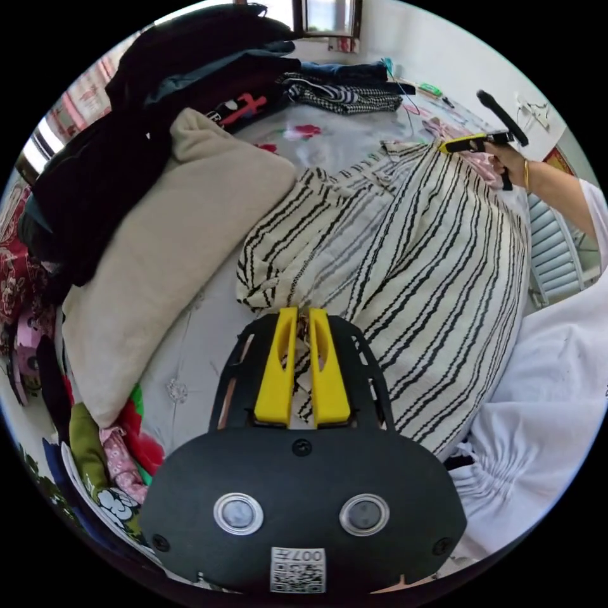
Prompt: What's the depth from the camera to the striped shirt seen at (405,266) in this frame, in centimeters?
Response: 22.3

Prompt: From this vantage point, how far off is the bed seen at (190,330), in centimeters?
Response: 21.8

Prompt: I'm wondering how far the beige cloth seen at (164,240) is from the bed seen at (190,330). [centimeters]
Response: 13.3

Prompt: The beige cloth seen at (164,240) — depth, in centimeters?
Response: 19.2

